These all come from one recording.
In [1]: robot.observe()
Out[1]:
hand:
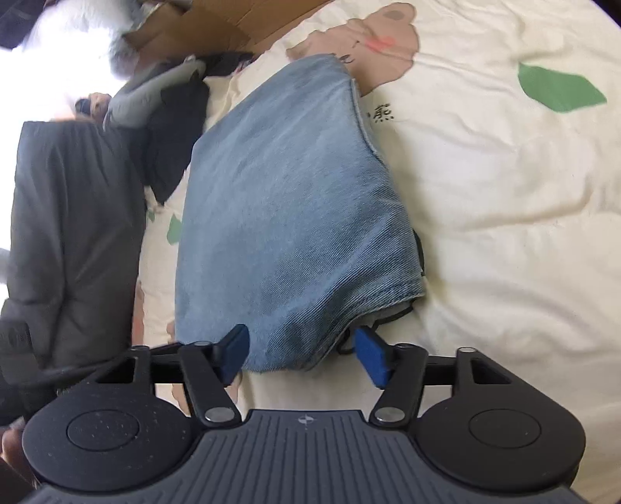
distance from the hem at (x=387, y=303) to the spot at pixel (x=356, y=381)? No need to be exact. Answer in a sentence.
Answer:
Measured point to point, the hem at (x=387, y=303) and the spot at pixel (x=356, y=381) are 7 cm apart.
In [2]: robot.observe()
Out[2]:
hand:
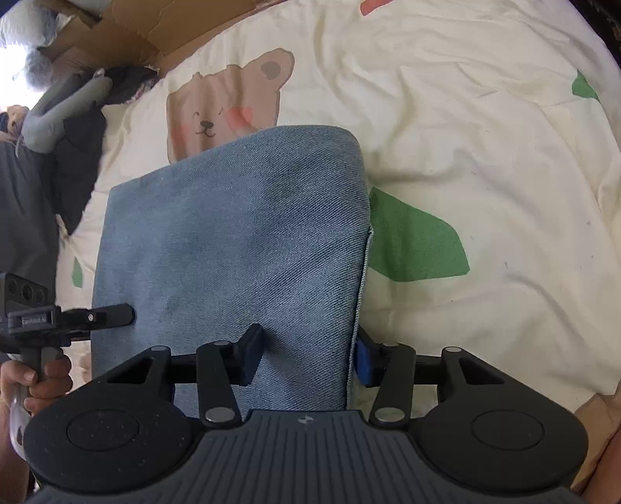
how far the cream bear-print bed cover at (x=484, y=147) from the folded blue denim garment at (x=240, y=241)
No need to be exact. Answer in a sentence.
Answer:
In the real scene, the cream bear-print bed cover at (x=484, y=147) and the folded blue denim garment at (x=240, y=241) are separated by 16 cm, point to point.
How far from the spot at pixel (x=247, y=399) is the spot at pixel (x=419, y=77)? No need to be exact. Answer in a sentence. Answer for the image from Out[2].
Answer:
The estimated distance from the spot at pixel (x=247, y=399) to the spot at pixel (x=419, y=77) is 25 cm.
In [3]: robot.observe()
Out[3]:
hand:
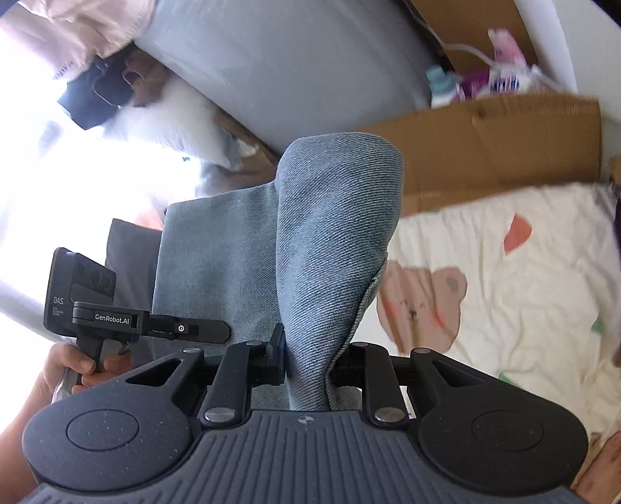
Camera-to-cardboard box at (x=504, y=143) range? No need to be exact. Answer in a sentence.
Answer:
From the look of it, the cardboard box at (x=504, y=143) is 40 cm from the camera.
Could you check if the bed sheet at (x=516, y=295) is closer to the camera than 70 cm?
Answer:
Yes.
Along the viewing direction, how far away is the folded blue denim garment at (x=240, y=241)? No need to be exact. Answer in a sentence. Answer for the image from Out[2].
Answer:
The distance between the camera and the folded blue denim garment at (x=240, y=241) comes out to 15 cm.
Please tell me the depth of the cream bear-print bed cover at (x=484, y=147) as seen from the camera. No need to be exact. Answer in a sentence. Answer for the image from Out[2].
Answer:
From the look of it, the cream bear-print bed cover at (x=484, y=147) is 15 cm from the camera.
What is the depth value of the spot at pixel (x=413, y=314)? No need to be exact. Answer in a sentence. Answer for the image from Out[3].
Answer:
The picture puts the spot at pixel (x=413, y=314) at a depth of 53 cm.
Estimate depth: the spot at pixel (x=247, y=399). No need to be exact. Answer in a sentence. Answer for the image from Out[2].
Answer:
The spot at pixel (x=247, y=399) lies at roughly 13 cm from the camera.
